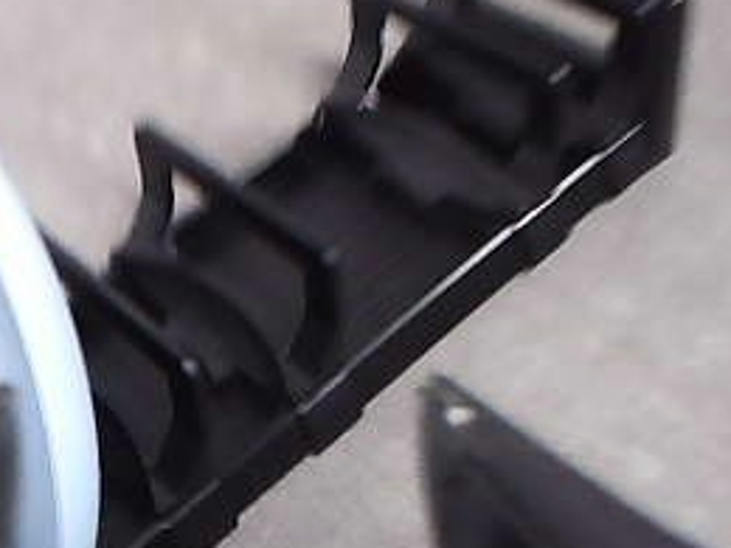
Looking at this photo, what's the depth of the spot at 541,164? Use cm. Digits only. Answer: 48.5
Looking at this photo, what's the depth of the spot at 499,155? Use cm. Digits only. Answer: 50.9
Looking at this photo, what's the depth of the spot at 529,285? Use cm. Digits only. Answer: 49.4
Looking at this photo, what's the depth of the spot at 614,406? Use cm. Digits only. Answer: 45.5
